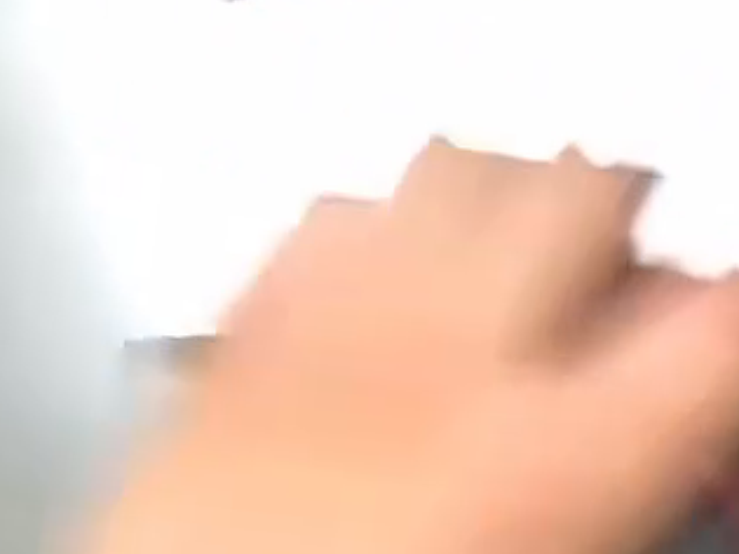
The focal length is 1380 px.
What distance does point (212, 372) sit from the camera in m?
0.22

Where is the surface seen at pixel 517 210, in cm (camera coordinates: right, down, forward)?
(2.3, -1.0, 21.7)

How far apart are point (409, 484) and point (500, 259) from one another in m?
0.04

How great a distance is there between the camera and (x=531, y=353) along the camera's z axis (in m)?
0.21

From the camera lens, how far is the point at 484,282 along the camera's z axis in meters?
0.22

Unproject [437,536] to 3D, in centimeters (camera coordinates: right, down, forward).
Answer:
(1.1, 4.1, 21.3)

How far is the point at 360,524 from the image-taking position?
213 millimetres

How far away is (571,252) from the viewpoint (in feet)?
0.71

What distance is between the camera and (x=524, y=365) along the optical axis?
0.21 m

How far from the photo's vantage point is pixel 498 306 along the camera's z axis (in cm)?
21.6

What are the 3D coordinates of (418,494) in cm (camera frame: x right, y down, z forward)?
(0.8, 3.4, 21.4)

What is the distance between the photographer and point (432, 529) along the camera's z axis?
213 millimetres

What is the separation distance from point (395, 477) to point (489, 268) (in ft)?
0.12

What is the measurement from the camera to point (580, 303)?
215 mm
